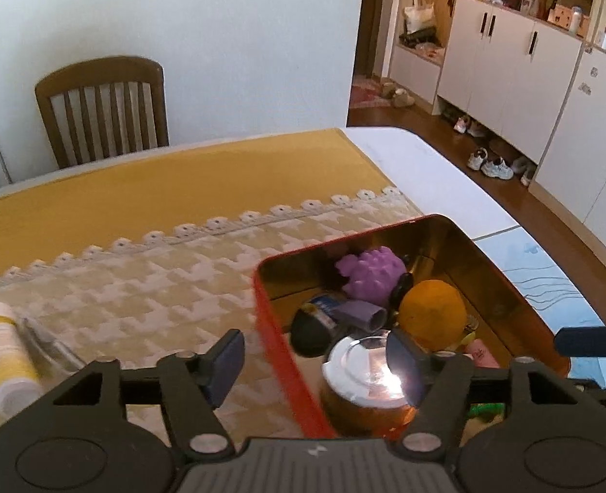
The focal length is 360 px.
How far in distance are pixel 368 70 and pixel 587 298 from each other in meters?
2.484

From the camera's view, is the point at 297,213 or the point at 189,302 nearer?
the point at 189,302

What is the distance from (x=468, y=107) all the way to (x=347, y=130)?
200.6cm

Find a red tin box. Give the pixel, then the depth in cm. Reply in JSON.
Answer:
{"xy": [271, 320], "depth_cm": 22.2}

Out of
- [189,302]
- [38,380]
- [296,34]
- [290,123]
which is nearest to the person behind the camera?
[38,380]

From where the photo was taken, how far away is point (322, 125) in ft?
4.324

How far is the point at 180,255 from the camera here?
0.335 metres

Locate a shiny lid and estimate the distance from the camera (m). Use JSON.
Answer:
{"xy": [363, 373], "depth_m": 0.215}

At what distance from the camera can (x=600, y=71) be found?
114.2 cm

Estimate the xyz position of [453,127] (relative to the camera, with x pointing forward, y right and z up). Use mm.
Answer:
(2330, 1061, 851)

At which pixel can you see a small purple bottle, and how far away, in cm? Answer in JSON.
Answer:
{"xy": [363, 315], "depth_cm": 24.6}

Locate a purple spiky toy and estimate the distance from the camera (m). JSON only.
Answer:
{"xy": [371, 271], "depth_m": 0.267}

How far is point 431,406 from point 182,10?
3.700 feet

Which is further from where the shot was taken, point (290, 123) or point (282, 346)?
point (290, 123)

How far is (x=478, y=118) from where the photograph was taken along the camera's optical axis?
204.3cm

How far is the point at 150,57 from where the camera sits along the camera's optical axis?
35.72 inches

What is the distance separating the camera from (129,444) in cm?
5.5

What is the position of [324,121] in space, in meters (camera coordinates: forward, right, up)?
(1.309, 0.079, 0.469)

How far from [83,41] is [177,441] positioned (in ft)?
3.730

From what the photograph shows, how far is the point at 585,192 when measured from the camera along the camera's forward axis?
1445 millimetres

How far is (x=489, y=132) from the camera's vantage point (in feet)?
7.103
